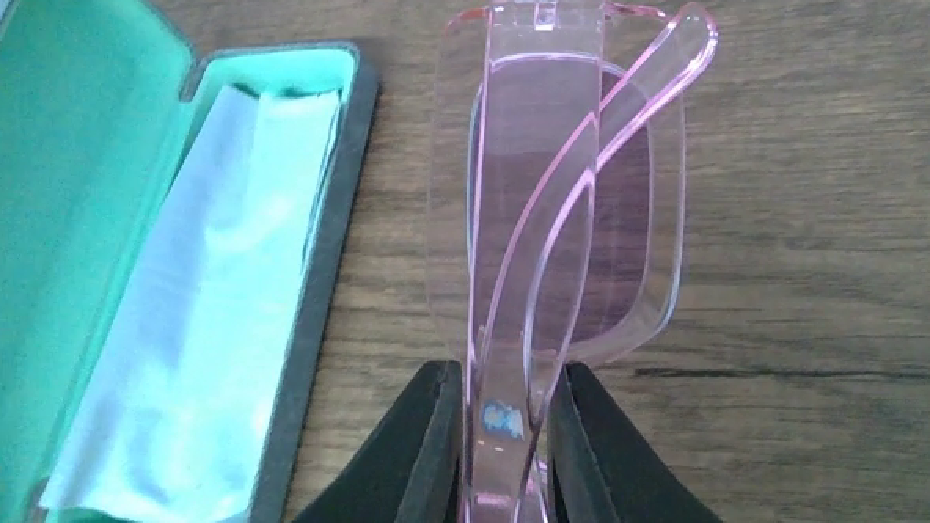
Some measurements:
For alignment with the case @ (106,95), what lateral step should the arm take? 12.4 cm to the left or so.
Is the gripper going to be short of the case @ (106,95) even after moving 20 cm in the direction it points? No.
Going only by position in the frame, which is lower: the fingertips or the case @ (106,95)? The fingertips are lower in the frame.
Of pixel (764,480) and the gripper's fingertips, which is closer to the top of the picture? The gripper's fingertips are nearer the top of the picture than pixel (764,480).
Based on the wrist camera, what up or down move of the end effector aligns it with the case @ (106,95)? 1.5 cm up in the tool frame.
